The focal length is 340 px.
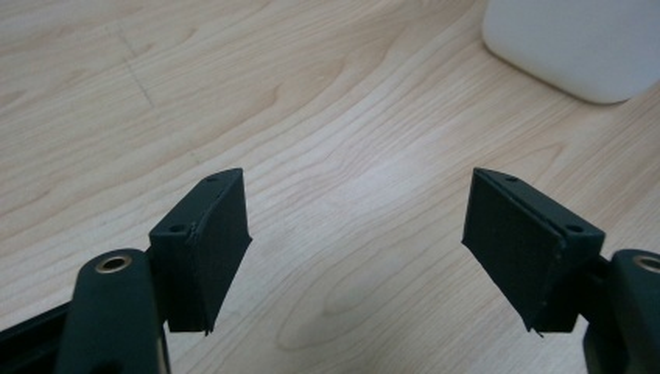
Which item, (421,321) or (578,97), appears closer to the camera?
(421,321)

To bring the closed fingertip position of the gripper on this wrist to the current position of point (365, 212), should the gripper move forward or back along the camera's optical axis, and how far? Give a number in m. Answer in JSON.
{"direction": "forward", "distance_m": 0.047}

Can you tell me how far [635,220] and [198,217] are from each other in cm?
18.7

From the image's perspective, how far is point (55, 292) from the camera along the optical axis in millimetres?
141

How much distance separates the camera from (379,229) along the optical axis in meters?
0.154

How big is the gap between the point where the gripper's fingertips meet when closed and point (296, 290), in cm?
5.4

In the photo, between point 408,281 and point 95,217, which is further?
point 95,217

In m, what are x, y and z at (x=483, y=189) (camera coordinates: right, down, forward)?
(0.044, 0.001, 0.097)

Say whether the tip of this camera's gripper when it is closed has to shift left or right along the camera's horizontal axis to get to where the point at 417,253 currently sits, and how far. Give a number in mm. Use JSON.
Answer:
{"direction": "right", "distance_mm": 28}

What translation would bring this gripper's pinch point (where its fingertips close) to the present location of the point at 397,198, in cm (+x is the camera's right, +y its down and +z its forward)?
(2.3, 0.3, 5.1)

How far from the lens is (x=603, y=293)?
6.6cm

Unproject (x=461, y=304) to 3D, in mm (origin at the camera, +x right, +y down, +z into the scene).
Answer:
(52, 47, 134)

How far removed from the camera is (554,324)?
0.076 m

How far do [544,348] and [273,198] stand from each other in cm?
12.7

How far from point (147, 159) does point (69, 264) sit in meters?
0.061

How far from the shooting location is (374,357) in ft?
0.407

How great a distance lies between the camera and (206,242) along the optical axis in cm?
7.6

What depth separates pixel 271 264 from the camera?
0.477 ft

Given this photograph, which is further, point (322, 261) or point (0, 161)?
point (0, 161)

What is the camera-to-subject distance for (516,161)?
17.5 centimetres

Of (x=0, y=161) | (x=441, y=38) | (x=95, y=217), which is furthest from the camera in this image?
(x=441, y=38)

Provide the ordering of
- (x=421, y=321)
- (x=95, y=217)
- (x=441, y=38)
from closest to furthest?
(x=421, y=321) → (x=95, y=217) → (x=441, y=38)

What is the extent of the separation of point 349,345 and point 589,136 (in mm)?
171

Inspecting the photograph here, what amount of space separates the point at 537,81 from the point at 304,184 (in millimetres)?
163

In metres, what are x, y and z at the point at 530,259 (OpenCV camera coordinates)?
(0.047, 0.017, 0.078)

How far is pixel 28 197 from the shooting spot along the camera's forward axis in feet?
0.552

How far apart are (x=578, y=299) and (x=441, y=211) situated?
3.41 inches
